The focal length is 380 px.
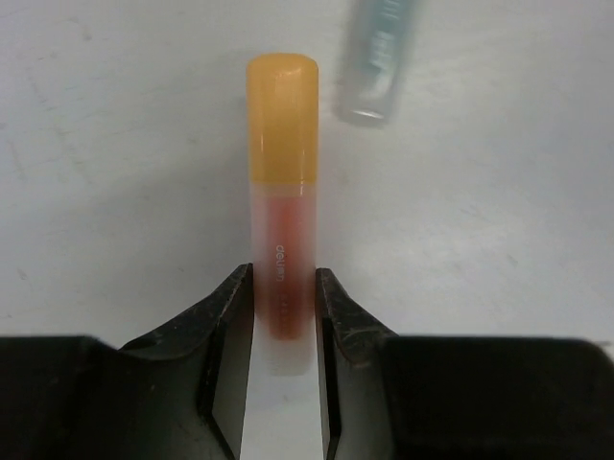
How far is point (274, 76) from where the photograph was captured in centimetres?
11.7

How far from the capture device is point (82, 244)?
0.591 ft

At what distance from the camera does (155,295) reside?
0.605 ft

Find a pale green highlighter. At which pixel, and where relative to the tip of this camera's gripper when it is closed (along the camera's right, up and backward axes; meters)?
(379, 57), offset (0.038, 0.089, -0.005)

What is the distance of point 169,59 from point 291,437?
0.636 ft

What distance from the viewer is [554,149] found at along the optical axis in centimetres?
15.9

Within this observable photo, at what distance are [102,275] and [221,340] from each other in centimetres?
13.1

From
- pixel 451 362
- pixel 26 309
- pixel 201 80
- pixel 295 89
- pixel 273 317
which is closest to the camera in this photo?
pixel 451 362

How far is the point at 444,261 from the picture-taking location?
0.568 feet

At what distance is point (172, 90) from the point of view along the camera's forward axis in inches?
6.36

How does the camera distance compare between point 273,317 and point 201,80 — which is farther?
point 201,80

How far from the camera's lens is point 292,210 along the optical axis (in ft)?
0.423

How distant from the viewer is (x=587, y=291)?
0.173 m

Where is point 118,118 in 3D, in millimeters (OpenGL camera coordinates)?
(-80, 51, -165)

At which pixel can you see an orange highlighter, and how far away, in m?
(283, 183), 0.126 m

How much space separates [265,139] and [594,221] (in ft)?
0.494

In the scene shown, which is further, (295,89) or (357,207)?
(357,207)

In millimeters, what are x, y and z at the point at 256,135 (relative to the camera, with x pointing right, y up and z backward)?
(-14, 32, -123)

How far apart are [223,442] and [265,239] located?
6.7cm
